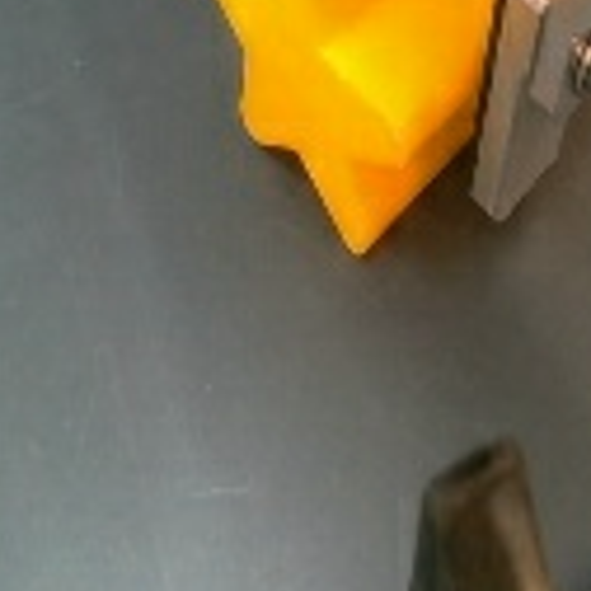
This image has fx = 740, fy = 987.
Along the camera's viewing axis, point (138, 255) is 5.7 in out.
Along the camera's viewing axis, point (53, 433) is 5.1 in out.
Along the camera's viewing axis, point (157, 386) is 5.2 in out.
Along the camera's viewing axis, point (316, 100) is 4.8 in out.
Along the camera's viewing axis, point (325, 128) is 4.9 in out.
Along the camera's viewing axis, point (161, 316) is 5.5 in out.
